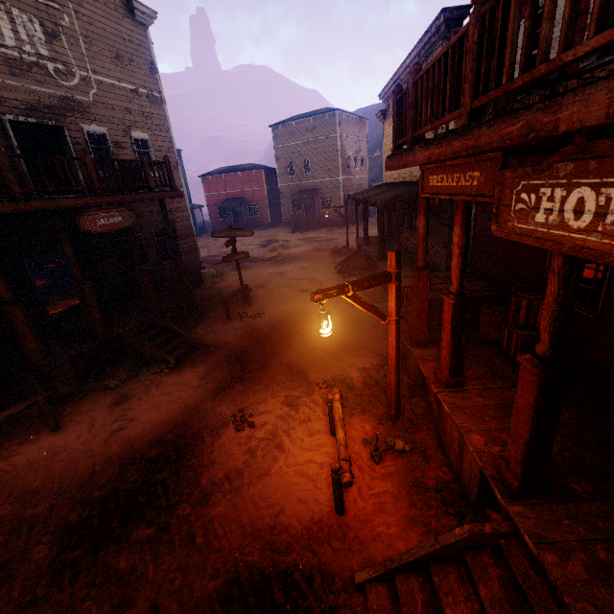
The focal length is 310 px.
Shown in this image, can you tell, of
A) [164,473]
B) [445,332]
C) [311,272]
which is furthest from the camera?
[311,272]

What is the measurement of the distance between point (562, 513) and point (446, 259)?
915 cm

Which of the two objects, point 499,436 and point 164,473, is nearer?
point 499,436

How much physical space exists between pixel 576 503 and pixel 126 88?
1747 cm

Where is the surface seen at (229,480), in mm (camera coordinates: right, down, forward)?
(-1315, 2948, 5227)

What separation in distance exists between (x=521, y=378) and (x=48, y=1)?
16.3 m

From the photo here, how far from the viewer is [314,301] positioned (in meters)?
4.35

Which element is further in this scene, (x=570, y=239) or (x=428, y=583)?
(x=428, y=583)

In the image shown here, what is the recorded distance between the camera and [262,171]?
36.1 metres

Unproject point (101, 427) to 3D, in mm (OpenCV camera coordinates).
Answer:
(-4582, 2681, 6836)

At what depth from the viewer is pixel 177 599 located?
374cm

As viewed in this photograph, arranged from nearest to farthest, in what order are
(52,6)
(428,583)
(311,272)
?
(428,583) → (52,6) → (311,272)

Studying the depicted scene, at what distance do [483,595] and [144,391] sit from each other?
25.5 feet

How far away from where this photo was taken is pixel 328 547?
161 inches

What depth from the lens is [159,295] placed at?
1250cm

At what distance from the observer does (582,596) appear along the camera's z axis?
2.62 metres

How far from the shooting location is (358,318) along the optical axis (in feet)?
35.9

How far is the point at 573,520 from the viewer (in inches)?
125

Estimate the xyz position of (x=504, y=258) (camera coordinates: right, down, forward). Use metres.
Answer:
(5.08, -1.25, 7.91)

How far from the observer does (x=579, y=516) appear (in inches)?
126

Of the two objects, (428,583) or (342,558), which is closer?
(428,583)

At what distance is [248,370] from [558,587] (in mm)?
6898

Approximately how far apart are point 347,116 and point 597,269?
32.7m
